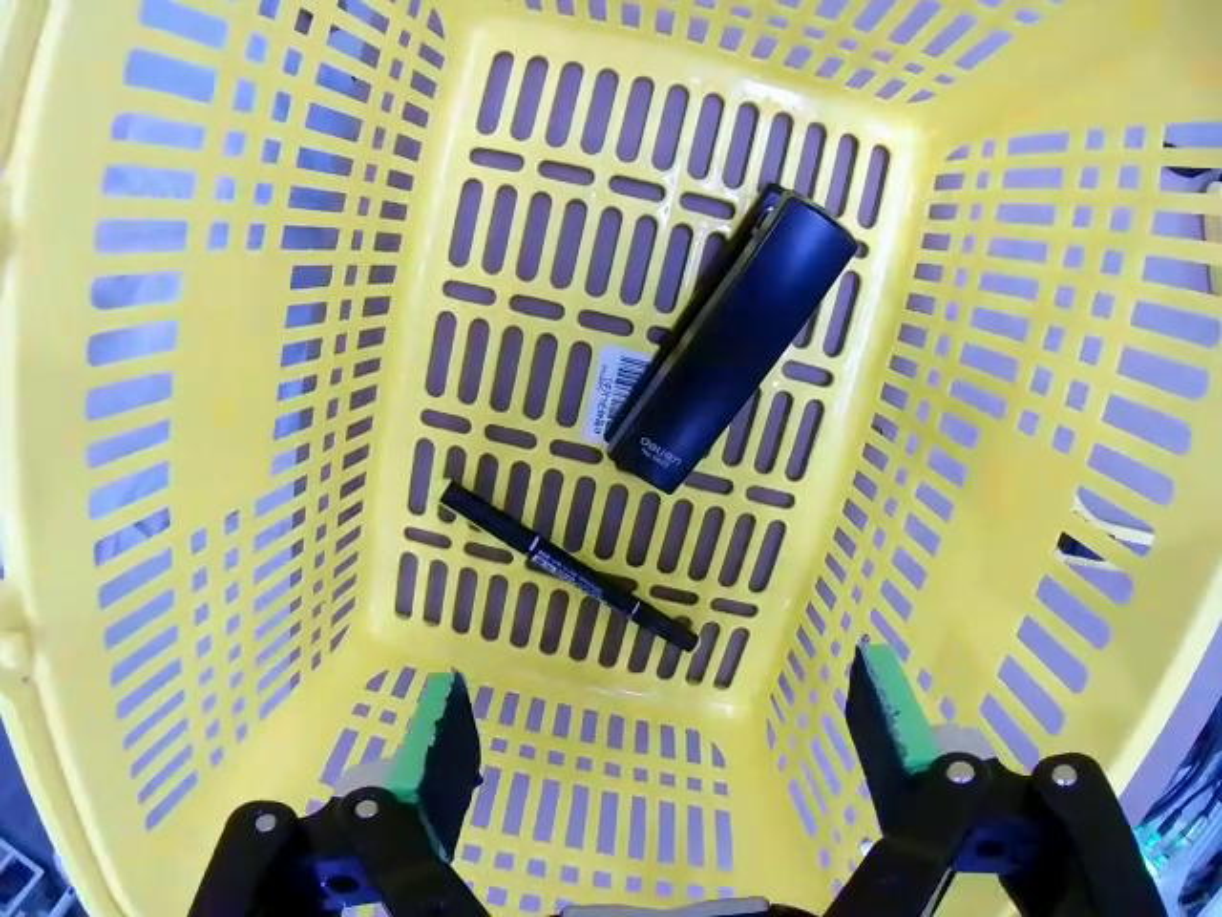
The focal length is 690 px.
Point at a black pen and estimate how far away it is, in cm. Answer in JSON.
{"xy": [568, 566], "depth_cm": 28.3}
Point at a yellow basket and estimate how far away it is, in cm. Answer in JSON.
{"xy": [230, 383], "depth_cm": 16.6}
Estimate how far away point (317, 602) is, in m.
0.254
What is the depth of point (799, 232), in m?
0.201
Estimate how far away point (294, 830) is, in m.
0.094
